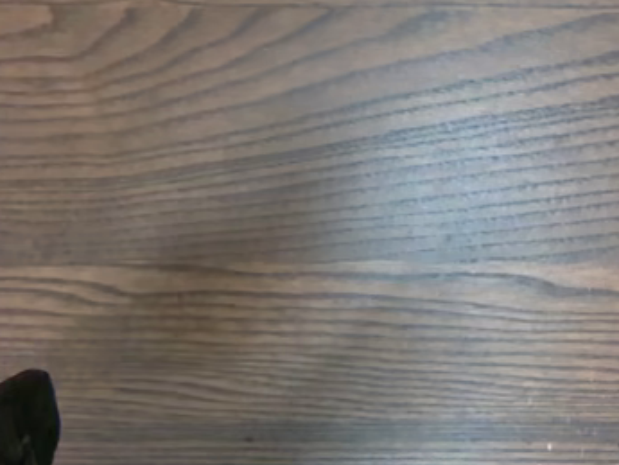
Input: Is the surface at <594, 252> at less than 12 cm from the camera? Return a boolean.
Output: False
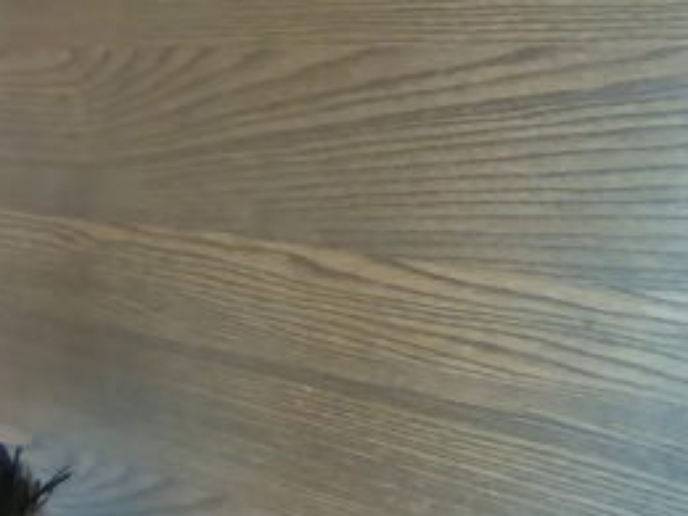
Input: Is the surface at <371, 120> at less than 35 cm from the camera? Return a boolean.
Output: False
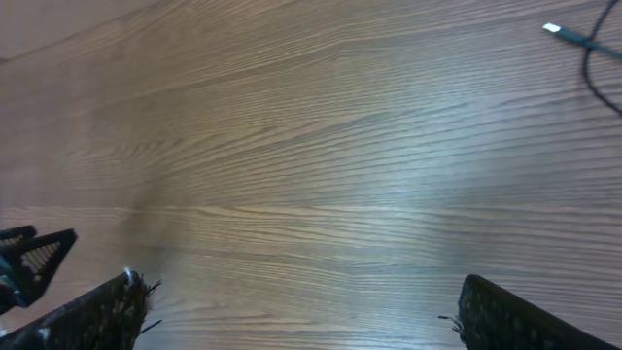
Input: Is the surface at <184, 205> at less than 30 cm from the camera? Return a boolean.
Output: False
